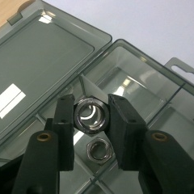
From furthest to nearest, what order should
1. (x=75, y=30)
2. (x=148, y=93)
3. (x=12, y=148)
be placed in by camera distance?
(x=75, y=30) → (x=148, y=93) → (x=12, y=148)

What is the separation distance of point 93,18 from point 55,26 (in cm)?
4.9

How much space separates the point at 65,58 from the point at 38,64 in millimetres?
33

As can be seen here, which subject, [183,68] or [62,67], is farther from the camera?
[62,67]

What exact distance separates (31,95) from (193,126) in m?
0.157

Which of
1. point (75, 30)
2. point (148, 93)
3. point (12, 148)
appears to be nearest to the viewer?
point (12, 148)

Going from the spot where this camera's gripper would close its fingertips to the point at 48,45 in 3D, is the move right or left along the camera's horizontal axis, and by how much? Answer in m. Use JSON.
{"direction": "left", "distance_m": 0.054}

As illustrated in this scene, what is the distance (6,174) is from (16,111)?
0.123 meters

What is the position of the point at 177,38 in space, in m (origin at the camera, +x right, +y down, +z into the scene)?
(0.088, -0.065, 0.205)

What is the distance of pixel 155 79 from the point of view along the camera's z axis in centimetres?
15.9

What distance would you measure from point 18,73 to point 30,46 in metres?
0.039

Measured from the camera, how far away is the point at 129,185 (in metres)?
0.148

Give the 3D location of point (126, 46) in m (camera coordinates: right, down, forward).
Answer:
(0.025, -0.044, 0.157)

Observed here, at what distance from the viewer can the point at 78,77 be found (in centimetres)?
14.7

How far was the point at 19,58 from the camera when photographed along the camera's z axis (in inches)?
7.85

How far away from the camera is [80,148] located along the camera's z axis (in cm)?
16.0

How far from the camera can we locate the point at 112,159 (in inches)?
5.99

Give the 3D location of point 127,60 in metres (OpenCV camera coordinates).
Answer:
(0.028, -0.034, 0.170)

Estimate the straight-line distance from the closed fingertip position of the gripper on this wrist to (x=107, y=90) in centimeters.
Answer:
7.1

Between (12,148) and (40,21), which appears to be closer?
(12,148)

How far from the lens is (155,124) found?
0.551 ft

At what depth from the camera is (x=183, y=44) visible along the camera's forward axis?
0.660ft

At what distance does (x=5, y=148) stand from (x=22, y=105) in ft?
0.168

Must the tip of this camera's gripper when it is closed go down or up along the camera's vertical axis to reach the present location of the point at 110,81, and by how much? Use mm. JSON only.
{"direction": "up", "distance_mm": 24}

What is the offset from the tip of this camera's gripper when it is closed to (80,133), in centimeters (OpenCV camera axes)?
(-1.2, 2.7, 5.2)

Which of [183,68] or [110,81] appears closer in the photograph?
[183,68]

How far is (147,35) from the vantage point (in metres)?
0.208
